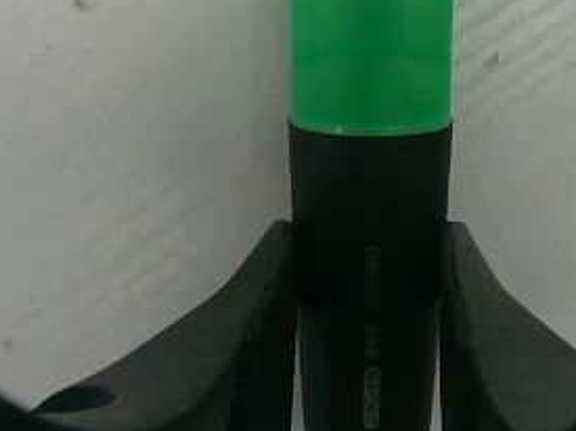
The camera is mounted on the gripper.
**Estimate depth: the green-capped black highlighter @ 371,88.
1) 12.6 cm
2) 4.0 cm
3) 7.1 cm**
1

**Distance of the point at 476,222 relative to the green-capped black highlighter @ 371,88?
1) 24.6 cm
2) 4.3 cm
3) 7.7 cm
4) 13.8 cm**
2

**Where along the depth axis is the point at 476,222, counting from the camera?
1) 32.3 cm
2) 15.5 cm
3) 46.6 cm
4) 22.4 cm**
2

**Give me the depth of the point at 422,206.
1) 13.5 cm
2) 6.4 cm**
1

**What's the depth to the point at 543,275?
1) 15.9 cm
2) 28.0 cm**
1

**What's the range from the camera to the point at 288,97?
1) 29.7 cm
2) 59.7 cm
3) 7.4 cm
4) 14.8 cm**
4

